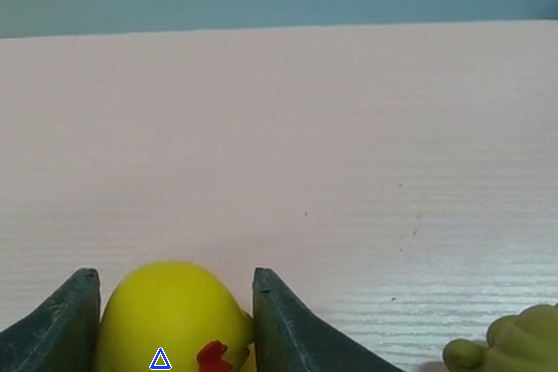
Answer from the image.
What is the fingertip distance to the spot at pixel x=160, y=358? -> Around 35 mm, I'd say.
